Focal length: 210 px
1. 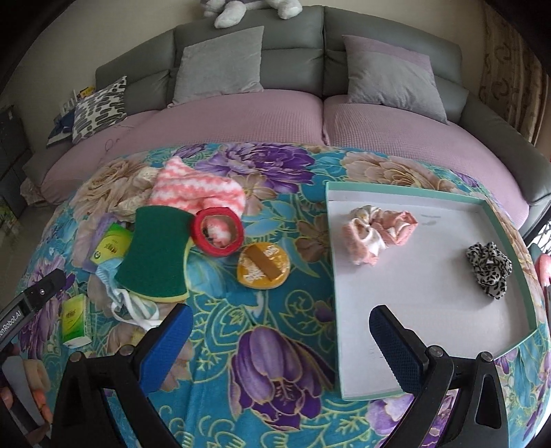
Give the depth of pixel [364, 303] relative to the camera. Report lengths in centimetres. 18.4 cm, roughly.
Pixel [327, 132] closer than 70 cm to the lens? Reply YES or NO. YES
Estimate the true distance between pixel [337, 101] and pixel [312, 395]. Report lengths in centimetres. I'd say 85.1 cm.
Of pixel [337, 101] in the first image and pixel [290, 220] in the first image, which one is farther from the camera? Pixel [337, 101] in the first image sits farther back.
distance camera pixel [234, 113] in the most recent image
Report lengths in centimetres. Its depth is about 49.5 cm.
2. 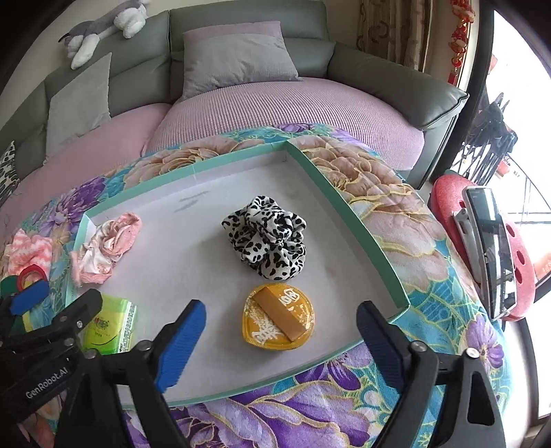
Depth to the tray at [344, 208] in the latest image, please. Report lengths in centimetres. Roughly 18.5 cm from the viewpoint.
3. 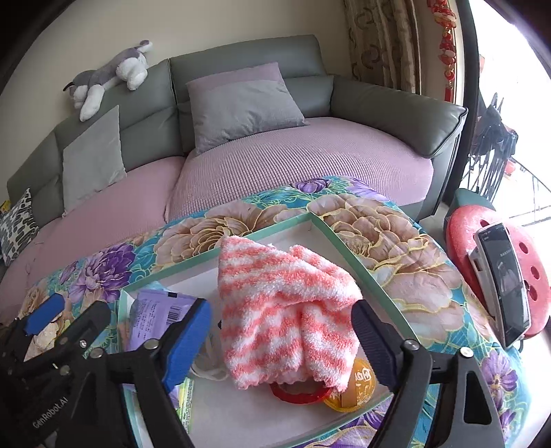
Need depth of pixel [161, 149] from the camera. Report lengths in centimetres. The camera is 75.8 cm from pixel [161, 149].
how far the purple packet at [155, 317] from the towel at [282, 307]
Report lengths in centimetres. ~11.0 cm
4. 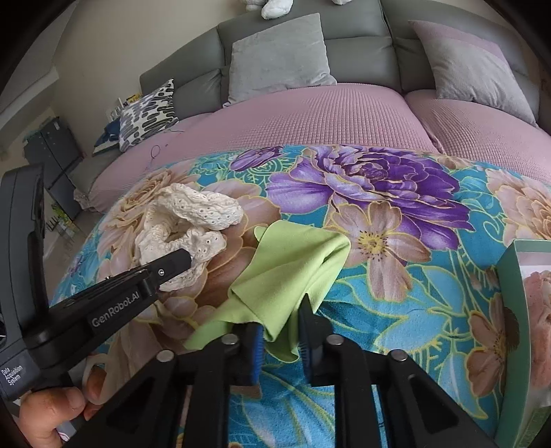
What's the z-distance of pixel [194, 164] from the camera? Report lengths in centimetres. Approximately 33.2 cm.
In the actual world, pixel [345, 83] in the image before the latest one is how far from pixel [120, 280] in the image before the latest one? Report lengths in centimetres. Somewhere around 116.1 cm.
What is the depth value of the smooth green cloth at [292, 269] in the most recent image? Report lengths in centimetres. Roughly 11.8 cm from the viewpoint.
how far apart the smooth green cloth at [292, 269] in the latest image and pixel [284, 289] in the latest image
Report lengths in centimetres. Looks like 1.4 cm.
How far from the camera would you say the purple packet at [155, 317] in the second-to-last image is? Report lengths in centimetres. I'd say 15.2 cm.
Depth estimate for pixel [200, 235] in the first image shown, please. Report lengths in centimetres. Maybe 19.5 cm.
